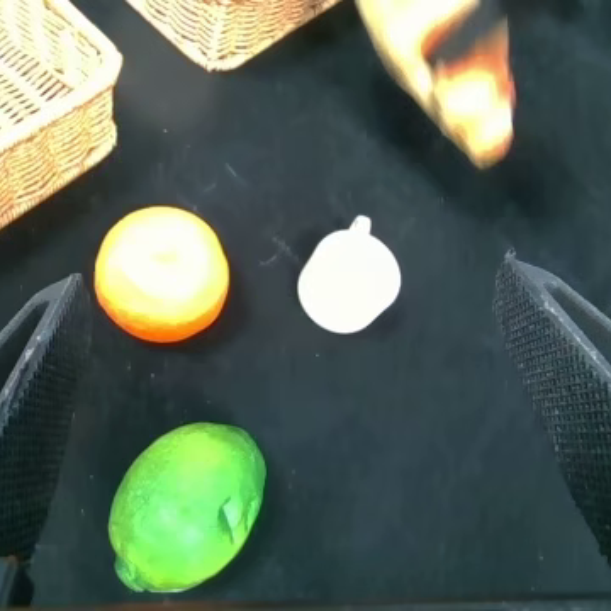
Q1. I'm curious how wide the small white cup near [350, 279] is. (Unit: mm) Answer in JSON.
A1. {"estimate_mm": 62}

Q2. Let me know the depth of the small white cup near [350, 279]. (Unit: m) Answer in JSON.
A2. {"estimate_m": 0.32}

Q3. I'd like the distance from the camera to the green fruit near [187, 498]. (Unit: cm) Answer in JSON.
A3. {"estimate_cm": 23}

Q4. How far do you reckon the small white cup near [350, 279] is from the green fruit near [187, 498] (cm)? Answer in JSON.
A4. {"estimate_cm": 16}

